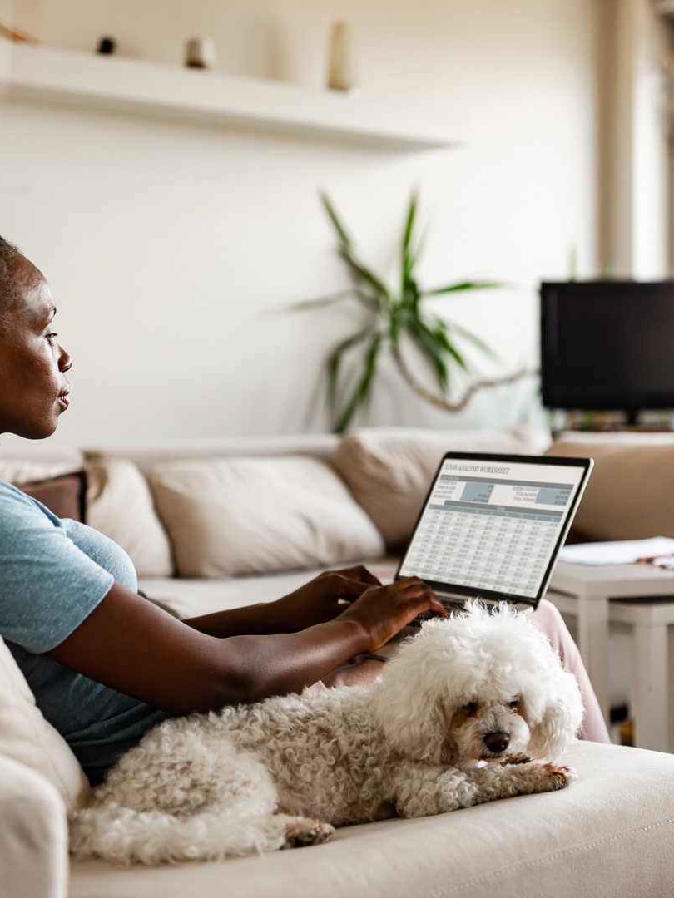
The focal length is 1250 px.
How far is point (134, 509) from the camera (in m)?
2.928
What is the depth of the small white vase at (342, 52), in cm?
405.1
